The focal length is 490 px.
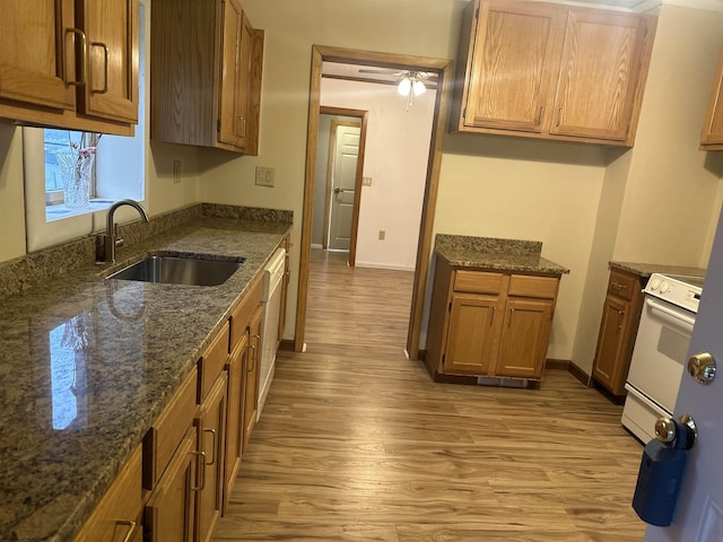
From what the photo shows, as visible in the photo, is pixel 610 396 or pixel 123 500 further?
pixel 610 396

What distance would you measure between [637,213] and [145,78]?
2.93 meters

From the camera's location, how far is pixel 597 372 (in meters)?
3.25

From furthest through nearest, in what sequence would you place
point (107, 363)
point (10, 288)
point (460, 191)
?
1. point (460, 191)
2. point (10, 288)
3. point (107, 363)

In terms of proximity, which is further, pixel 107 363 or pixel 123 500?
pixel 107 363

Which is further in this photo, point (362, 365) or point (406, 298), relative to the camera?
point (406, 298)

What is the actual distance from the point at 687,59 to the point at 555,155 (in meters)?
0.89

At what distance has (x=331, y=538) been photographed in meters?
1.79

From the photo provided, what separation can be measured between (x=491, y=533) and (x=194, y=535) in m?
1.15

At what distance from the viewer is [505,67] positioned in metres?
2.89

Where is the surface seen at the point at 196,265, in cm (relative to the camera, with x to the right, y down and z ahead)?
(-73, -2, 217)

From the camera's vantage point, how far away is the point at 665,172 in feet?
10.1

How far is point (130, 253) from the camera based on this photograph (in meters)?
2.03

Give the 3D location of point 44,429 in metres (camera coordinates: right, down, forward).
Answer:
(-0.48, 0.24, 0.75)

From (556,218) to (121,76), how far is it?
2.90 meters

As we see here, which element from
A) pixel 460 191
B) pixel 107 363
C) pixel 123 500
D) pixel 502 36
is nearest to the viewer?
pixel 123 500

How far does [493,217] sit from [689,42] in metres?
1.52

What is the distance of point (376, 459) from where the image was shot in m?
2.29

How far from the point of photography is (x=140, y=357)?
1038 mm

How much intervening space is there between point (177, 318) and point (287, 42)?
241 centimetres

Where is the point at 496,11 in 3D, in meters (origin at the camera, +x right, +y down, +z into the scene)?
(0.77, -1.48, 2.82)

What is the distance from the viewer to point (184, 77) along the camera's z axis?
2354 millimetres

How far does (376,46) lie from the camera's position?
3.16 metres
